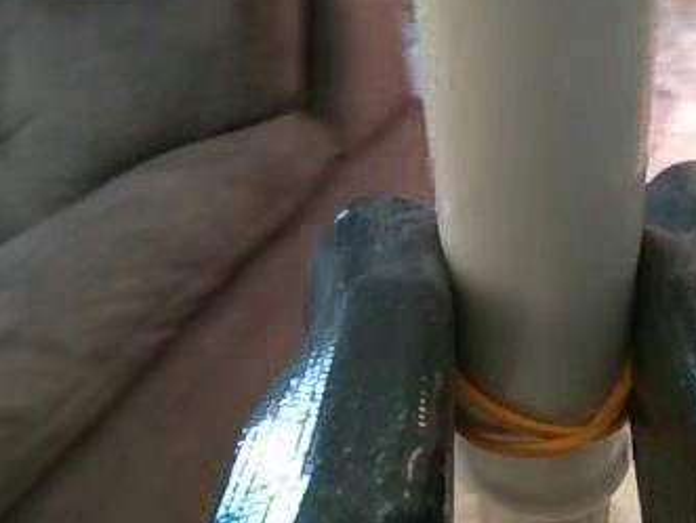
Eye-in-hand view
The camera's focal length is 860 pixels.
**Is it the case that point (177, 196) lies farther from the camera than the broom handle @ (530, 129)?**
yes

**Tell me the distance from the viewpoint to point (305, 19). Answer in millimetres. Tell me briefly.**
Point (305, 19) lies at roughly 910 millimetres from the camera.

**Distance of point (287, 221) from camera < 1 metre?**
yes

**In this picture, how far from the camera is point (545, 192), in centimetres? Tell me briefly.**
In this image, the depth of point (545, 192) is roughly 7.1 centimetres.

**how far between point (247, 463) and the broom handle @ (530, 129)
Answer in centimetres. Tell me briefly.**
The actual distance between point (247, 463) and the broom handle @ (530, 129) is close to 3.4 centimetres.

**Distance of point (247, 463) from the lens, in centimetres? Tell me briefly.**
The z-distance from the camera to point (247, 463) is 6.6 centimetres.

